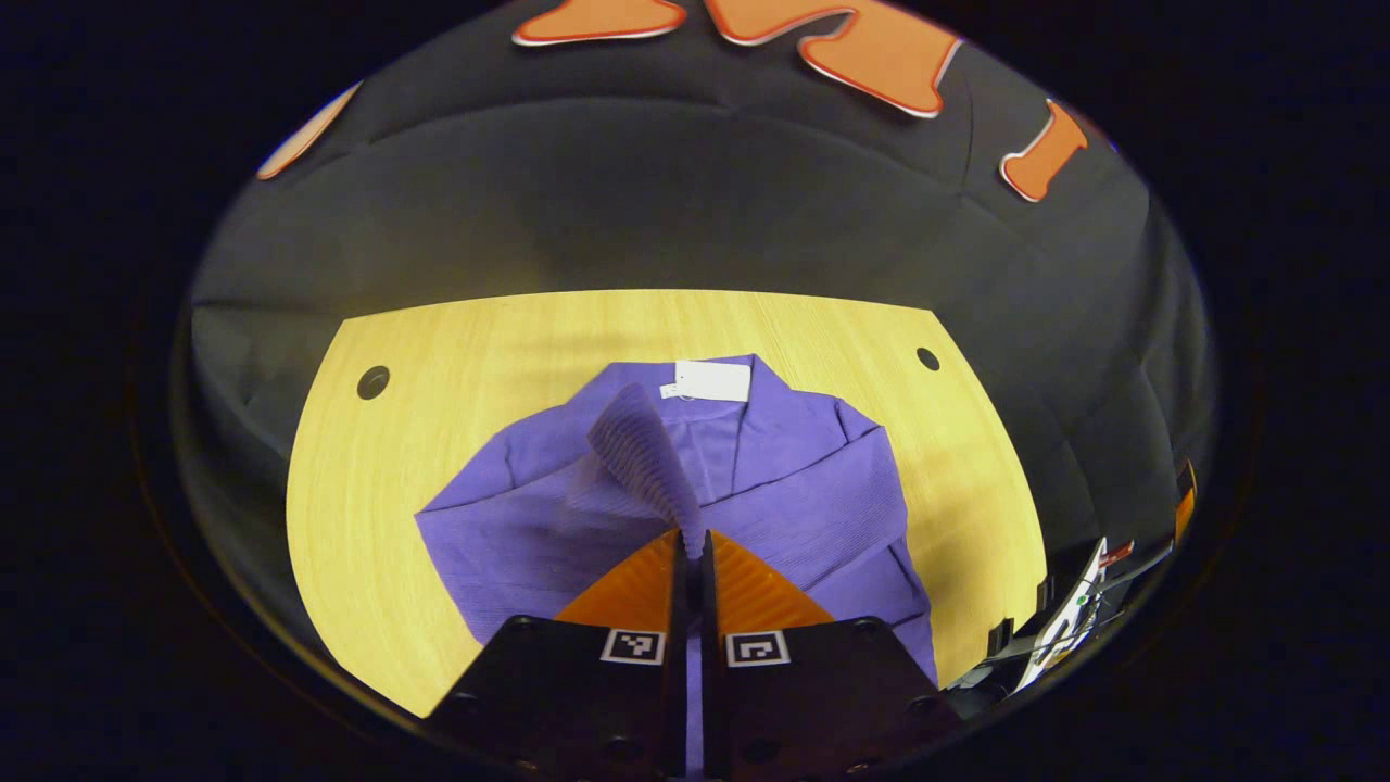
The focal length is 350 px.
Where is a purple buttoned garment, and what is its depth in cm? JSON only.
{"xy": [581, 519], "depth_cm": 27.0}
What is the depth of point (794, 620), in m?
0.074
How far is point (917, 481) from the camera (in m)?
0.384
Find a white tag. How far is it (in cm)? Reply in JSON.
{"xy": [707, 381], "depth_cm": 41.7}
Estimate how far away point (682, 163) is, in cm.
27.8
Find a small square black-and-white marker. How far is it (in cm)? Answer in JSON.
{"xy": [634, 647], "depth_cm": 5.9}
